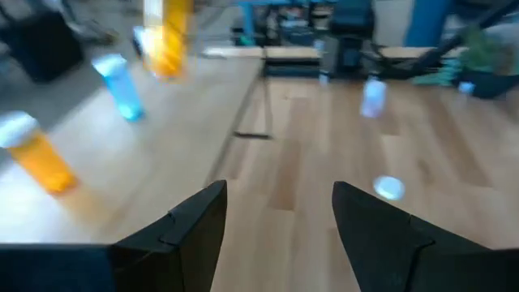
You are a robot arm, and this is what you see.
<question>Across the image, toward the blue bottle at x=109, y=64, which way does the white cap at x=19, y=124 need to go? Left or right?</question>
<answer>right</answer>
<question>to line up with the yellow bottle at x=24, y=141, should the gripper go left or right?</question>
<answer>left</answer>
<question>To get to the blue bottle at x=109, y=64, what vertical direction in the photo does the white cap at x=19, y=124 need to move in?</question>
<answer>up</answer>
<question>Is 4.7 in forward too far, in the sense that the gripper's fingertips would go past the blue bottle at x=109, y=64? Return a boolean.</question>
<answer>false</answer>
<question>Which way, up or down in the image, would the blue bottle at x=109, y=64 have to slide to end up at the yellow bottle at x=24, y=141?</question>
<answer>down</answer>
